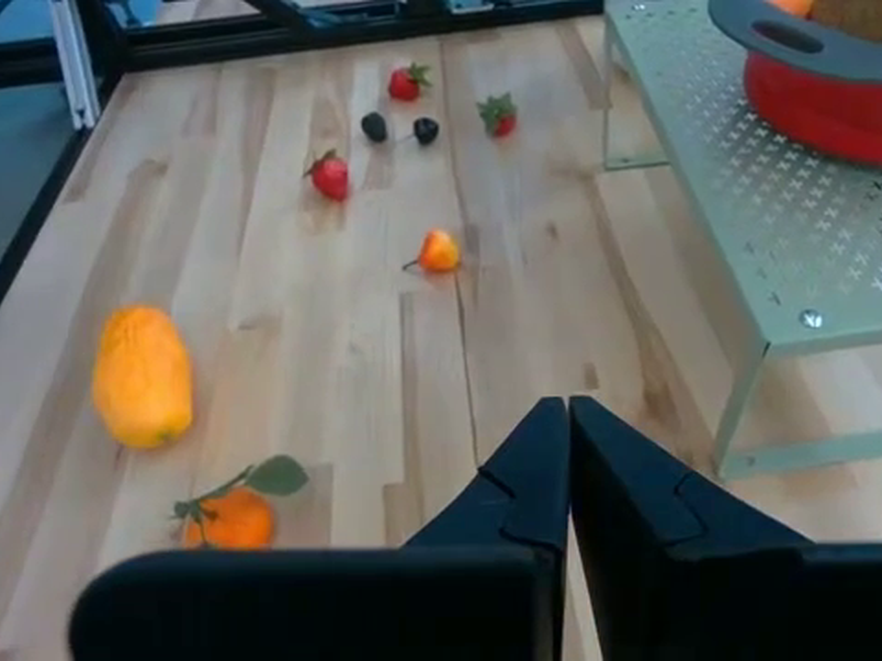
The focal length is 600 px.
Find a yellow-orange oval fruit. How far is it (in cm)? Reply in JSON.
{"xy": [142, 384], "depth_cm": 36.6}
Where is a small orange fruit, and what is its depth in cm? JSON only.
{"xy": [236, 515], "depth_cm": 32.4}
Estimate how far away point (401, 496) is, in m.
0.356
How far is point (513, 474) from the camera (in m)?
0.074
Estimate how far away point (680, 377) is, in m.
0.398
